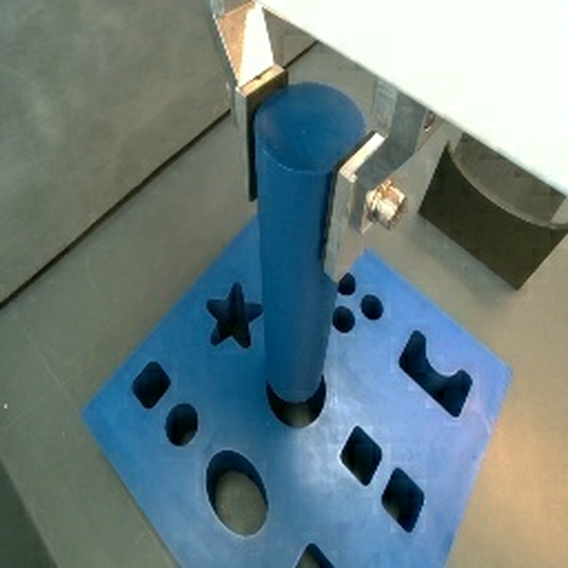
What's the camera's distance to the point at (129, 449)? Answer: 22.9 centimetres
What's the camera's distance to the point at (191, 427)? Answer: 27.0 centimetres
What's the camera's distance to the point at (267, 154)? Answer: 11.7 centimetres
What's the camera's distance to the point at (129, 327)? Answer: 32.0 centimetres
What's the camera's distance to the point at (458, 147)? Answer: 40.7 centimetres
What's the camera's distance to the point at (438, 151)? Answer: 44.1 centimetres
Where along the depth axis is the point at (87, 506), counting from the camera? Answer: 25.6 centimetres
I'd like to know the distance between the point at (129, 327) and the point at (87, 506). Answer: 11.5 centimetres
